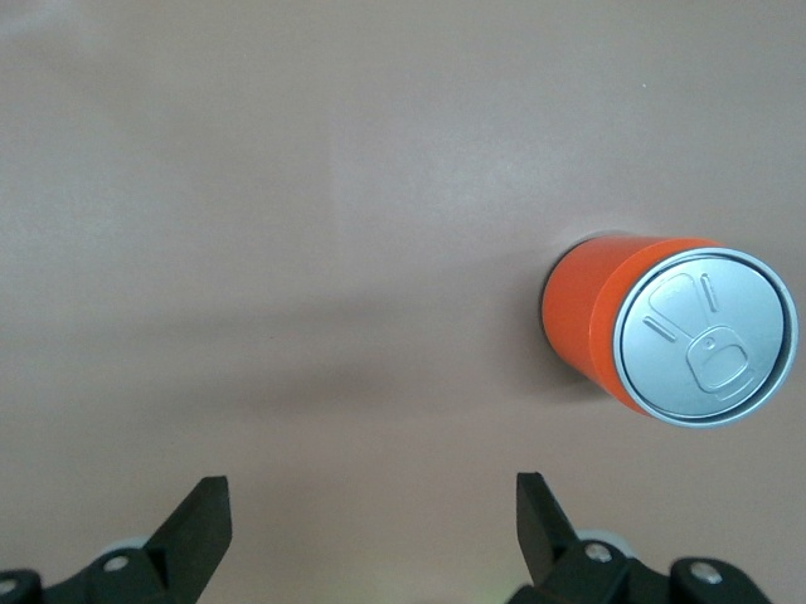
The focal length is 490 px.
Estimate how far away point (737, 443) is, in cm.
66.3
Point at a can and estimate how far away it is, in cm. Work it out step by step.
Pixel: (678, 324)
Edge pixels: (638, 410), (699, 239)
Apparent size = sqrt((699 - 638)**2 + (410 - 239)**2) = 182 px
Physical size ~ 16.4 cm
Depth = focal length * physical size / apparent size = 490 * 16.4 / 182 = 44.2 cm
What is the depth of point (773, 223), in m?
0.616
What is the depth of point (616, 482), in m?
0.672
